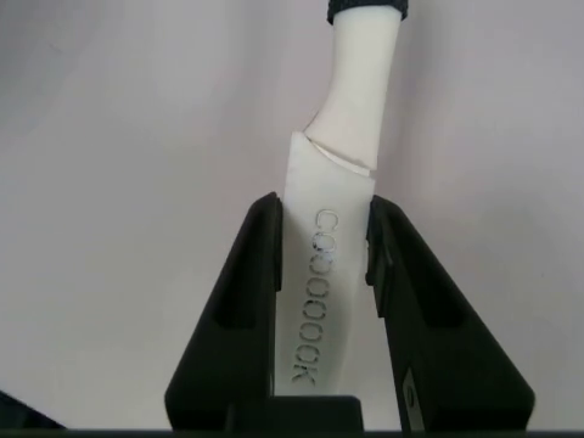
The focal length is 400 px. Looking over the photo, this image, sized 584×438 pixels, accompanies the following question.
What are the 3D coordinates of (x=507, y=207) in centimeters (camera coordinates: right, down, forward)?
(10.3, -0.5, 18.8)

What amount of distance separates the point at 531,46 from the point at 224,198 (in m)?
0.168

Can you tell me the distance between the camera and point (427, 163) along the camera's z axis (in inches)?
7.56

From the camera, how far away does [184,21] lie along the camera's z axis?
204 millimetres

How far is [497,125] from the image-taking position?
0.191 metres

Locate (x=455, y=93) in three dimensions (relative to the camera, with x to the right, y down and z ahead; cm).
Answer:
(8.0, -6.2, 19.3)

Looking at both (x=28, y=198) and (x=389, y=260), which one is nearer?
(x=389, y=260)

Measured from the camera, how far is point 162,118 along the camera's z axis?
0.201m

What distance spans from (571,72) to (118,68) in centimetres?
22.6

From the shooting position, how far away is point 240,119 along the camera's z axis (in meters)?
0.199

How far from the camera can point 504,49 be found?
19.3 cm

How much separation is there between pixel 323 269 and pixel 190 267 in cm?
9.5

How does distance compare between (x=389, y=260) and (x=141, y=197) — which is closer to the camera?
(x=389, y=260)

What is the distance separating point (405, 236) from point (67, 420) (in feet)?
0.643

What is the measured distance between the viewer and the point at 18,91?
0.207m

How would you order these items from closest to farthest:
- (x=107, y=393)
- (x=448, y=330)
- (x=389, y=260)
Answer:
1. (x=448, y=330)
2. (x=389, y=260)
3. (x=107, y=393)

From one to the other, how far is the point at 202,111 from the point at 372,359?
0.147m

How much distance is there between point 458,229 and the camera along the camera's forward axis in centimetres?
18.9

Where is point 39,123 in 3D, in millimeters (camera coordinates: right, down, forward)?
(-130, -49, 206)

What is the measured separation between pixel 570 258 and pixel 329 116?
148mm

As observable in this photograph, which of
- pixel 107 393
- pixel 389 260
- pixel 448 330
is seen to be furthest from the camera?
pixel 107 393

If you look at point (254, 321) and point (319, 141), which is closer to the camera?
point (254, 321)

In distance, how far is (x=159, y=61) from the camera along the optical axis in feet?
0.667
